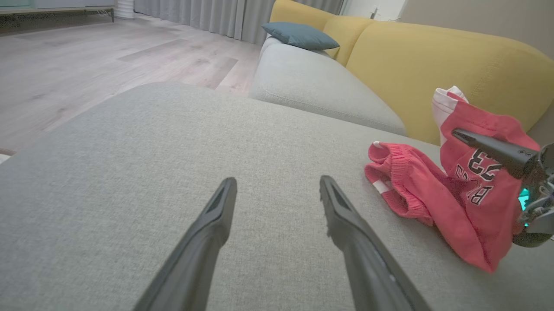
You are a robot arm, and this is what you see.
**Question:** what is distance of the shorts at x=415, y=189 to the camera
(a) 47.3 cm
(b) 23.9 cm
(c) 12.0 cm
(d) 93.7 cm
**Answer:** (b)

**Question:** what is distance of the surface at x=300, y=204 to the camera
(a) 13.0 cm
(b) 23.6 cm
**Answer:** (b)

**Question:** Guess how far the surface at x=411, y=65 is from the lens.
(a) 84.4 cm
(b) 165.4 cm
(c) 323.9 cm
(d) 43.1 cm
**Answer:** (a)

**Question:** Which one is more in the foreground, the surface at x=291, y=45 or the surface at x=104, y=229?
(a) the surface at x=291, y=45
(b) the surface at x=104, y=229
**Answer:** (b)

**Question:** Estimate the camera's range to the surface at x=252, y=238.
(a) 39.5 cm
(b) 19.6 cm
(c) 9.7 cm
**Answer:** (b)

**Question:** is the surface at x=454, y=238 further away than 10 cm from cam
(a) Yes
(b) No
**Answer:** (a)

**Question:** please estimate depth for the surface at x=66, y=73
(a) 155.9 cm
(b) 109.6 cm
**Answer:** (b)

